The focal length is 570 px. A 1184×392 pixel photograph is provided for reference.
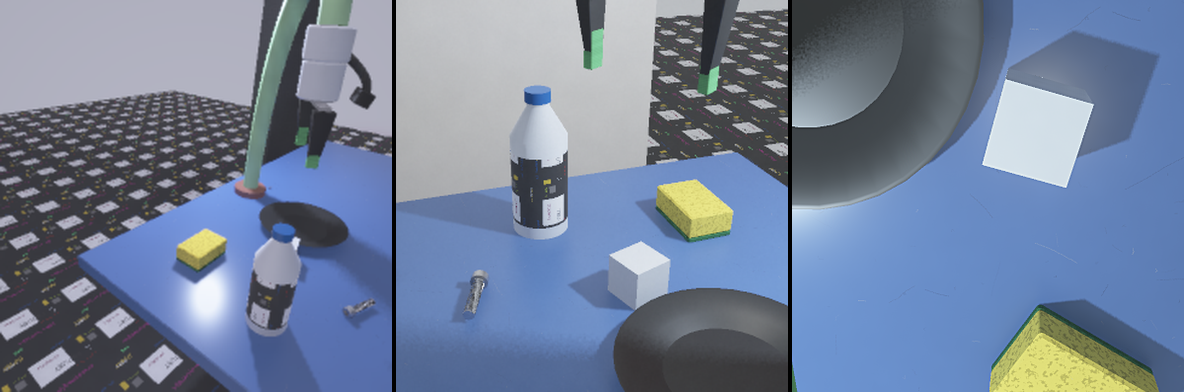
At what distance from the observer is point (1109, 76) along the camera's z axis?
1.010 ft

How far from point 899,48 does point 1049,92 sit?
91 millimetres

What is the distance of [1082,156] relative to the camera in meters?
0.324

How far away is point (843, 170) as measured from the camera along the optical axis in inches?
12.65

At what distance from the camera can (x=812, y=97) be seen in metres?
0.318

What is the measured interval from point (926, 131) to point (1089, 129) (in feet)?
0.299

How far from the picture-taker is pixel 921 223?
344mm

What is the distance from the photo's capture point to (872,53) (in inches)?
12.12

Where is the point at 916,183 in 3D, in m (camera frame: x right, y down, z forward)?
(-0.042, -0.007, 0.336)

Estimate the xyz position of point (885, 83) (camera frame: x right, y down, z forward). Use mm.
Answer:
(-56, -62, 313)

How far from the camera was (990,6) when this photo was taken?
0.983 ft

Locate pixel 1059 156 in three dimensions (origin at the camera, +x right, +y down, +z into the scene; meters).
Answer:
(0.035, -0.020, 0.279)

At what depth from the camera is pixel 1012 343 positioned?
35.9 cm

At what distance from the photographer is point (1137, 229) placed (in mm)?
337

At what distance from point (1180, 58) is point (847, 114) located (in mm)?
186

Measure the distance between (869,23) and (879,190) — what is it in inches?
3.52
